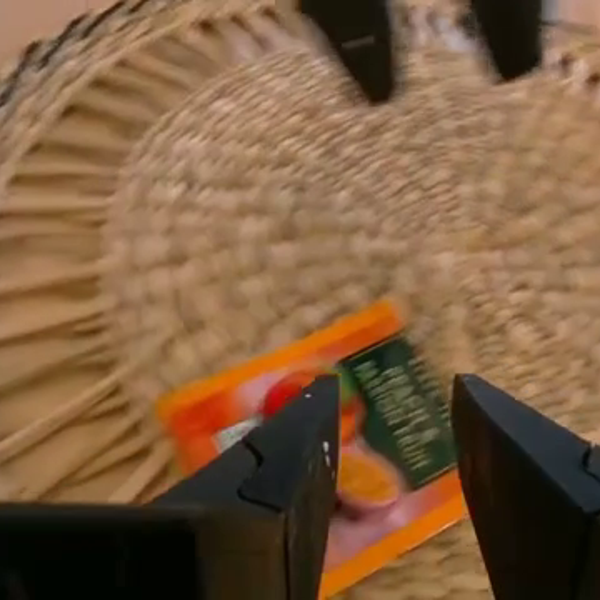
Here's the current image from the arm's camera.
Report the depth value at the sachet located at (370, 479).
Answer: 146 mm
